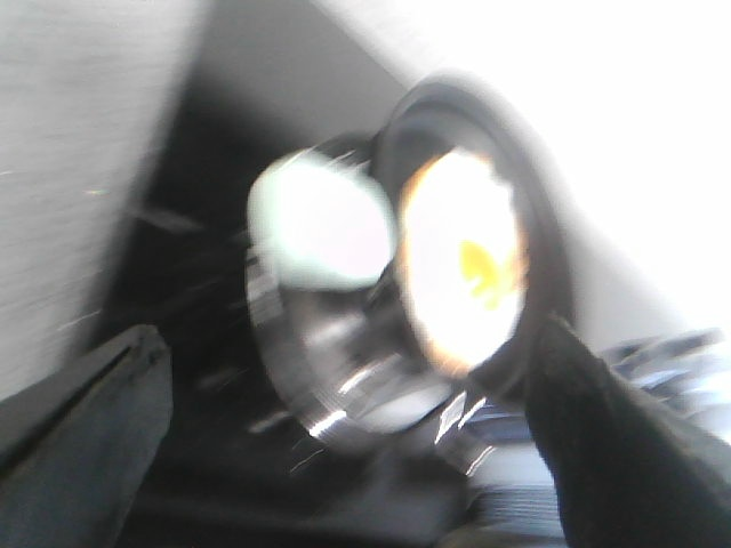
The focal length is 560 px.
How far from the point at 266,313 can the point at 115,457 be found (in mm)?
176

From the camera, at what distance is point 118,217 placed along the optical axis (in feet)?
0.768

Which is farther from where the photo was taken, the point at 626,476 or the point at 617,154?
the point at 617,154

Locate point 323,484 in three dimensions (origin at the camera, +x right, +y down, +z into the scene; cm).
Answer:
(-2.1, 11.4, 27.3)

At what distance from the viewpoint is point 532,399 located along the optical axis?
10.5 centimetres

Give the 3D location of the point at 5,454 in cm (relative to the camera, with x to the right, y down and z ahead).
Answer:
(-4.0, 2.3, 6.3)

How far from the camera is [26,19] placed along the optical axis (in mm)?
230

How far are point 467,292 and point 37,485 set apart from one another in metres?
0.227

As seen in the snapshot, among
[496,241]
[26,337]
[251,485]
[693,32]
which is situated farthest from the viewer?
[693,32]

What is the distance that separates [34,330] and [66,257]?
0.030m

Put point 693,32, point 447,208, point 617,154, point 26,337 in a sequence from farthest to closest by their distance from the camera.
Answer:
point 617,154
point 693,32
point 447,208
point 26,337

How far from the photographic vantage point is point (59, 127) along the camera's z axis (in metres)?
0.228

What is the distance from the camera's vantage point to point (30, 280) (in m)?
0.204

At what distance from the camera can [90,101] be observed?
241 millimetres

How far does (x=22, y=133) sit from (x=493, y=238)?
0.224 meters

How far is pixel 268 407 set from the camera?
262 mm

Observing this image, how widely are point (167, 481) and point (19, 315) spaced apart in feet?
0.271

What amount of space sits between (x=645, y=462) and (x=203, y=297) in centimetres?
20.9

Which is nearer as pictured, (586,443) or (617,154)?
(586,443)

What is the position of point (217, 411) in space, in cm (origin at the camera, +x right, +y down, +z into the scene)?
(-6.4, 7.0, 24.2)

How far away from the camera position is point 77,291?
215 mm

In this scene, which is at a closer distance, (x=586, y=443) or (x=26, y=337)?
(x=586, y=443)

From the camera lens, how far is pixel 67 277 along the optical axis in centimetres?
21.4
